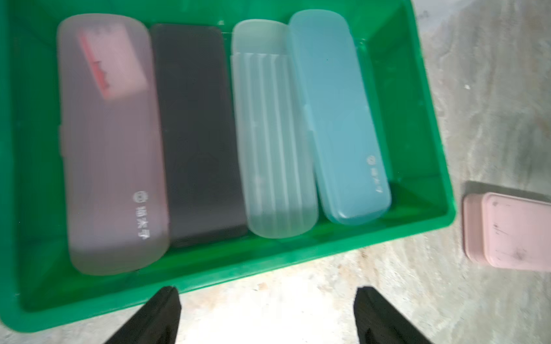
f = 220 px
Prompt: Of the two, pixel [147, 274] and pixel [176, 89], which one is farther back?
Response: Pixel [176, 89].

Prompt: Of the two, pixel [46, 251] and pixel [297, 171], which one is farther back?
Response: Pixel [297, 171].

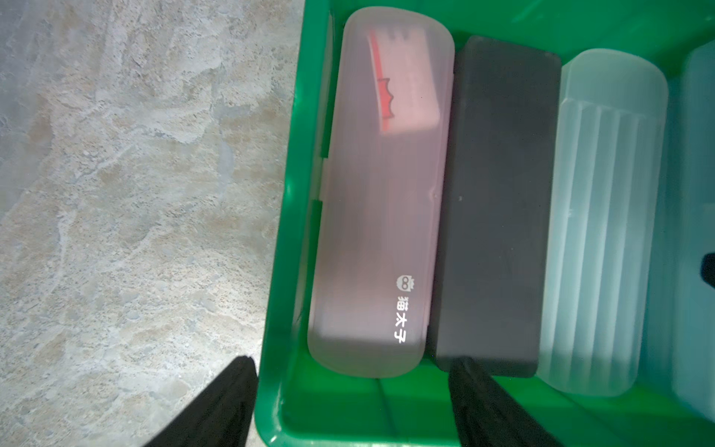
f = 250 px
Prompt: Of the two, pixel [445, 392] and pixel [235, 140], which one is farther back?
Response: Pixel [235, 140].

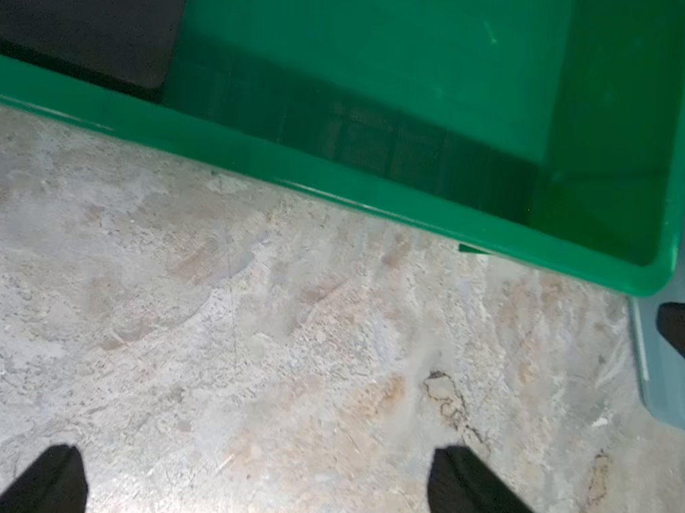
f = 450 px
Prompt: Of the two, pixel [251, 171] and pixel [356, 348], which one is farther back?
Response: Pixel [356, 348].

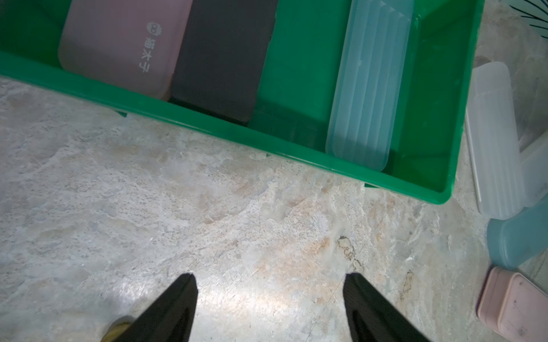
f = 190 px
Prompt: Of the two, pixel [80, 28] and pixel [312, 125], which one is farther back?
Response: Pixel [312, 125].

